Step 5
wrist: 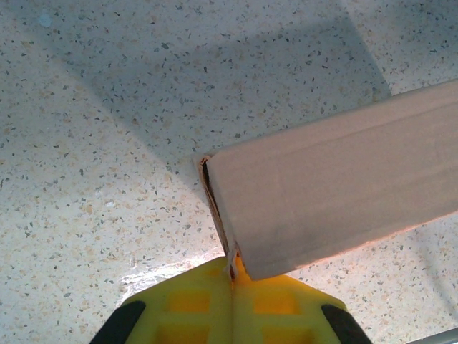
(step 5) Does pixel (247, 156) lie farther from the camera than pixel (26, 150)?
No
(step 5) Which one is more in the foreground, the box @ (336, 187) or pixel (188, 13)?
Closer: the box @ (336, 187)
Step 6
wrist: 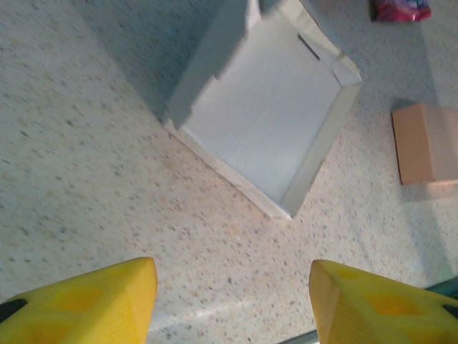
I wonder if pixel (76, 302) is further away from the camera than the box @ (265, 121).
No
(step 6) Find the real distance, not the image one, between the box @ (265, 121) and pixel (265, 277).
Best guess: 5.9 inches.
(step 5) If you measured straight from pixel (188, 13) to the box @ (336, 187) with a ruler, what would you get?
Just about 6.1 inches.
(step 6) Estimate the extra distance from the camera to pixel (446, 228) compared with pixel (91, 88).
Depth difference is 8.4 inches.
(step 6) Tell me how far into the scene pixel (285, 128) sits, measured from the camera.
11.5 inches, roughly.
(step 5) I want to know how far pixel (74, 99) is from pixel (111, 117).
roughly 1.0 inches
